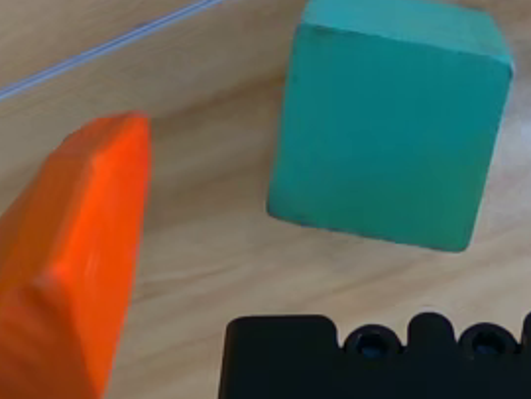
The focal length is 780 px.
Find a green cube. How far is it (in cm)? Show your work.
Position in the image: (400, 77)
Opposite edges: (285, 97), (494, 136)
Apparent span = sqrt((494 - 285)^2 + (136 - 97)^2) = 213 px
Actual span: about 3.9 cm
Distance from the camera = focal length * actual span / apparent span = 780 * 3.9 / 213 = 14.3 cm
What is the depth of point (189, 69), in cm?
18.5
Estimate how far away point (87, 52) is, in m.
0.19
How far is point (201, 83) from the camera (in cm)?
18.6
